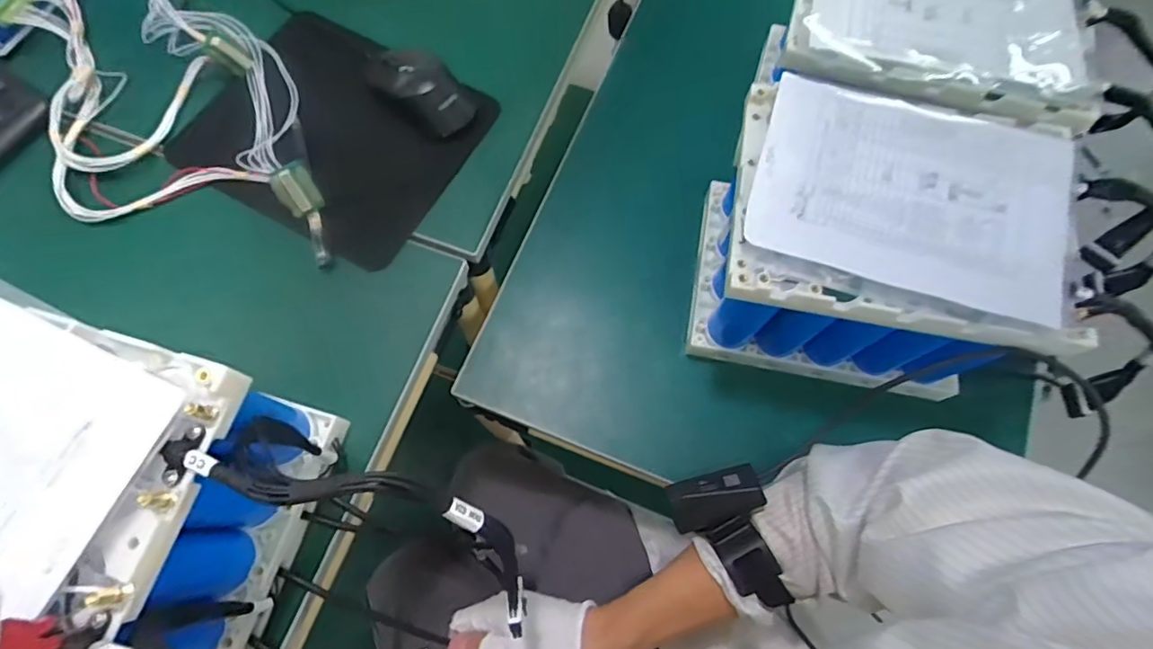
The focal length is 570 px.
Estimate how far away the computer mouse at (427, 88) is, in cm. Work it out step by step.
Opposite edges: (378, 51), (469, 123)
Physical span ≈ 10.6 cm
Span in the image = √((469 - 378)² + (123 - 51)²) = 116 px
Depth = focal length · physical span / span in the image = 570 · 10.6 / 116 = 52.1 cm
